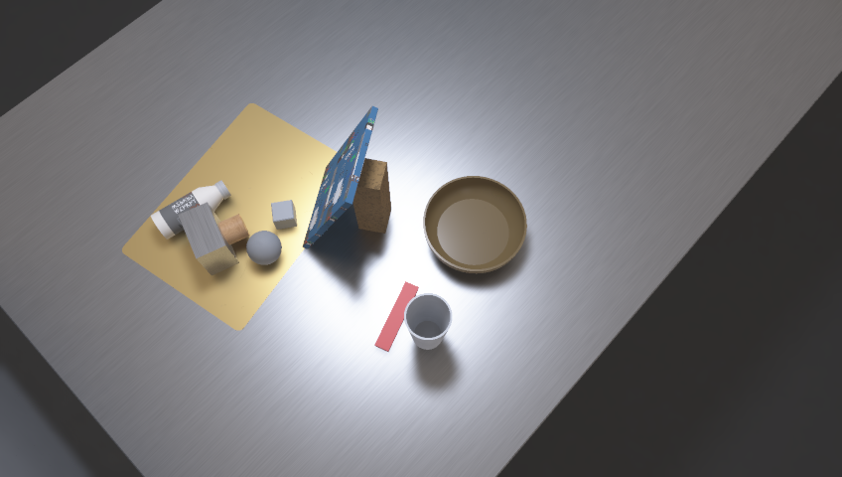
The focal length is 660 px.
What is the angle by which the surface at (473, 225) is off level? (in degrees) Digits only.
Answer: 0
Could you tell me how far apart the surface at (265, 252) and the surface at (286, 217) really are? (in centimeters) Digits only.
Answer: 7.2
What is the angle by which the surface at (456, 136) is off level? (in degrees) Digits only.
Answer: 0
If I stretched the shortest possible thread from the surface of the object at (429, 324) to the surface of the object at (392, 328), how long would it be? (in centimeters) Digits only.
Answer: 1.9
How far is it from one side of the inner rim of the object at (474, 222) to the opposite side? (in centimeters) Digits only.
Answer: 15.9
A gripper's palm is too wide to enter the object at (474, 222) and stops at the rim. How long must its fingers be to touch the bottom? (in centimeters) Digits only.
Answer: 3.8
